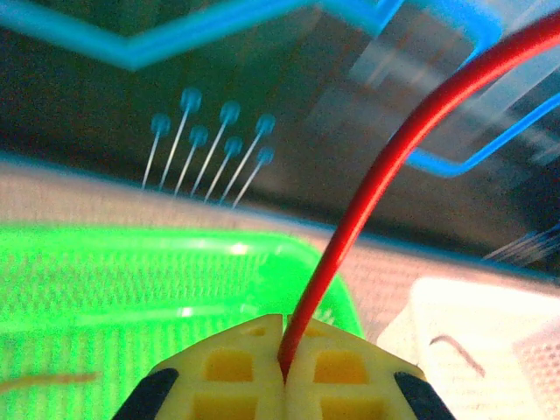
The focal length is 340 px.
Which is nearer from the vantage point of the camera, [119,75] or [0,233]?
[0,233]

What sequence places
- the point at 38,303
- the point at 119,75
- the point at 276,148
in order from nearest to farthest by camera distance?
the point at 38,303, the point at 119,75, the point at 276,148

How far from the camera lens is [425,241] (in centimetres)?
56.7

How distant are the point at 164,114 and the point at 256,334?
28.2cm

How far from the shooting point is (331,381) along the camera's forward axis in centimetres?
6.9

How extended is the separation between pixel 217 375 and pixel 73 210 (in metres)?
0.325

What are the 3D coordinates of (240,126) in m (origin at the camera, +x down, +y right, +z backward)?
(-0.081, -0.039, -0.333)

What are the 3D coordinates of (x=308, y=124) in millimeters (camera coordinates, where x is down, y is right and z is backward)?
(-84, 28, -339)

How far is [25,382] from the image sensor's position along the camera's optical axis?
241 millimetres

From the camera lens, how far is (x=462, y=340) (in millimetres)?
472

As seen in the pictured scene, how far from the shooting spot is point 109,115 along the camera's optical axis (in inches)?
12.24

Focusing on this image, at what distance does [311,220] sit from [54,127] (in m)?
0.318

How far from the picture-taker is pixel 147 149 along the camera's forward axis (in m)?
0.349

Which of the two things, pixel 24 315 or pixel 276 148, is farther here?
pixel 276 148

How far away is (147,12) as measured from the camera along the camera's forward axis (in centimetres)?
24.1

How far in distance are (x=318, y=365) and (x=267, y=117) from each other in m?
0.286

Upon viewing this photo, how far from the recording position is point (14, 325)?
252 millimetres
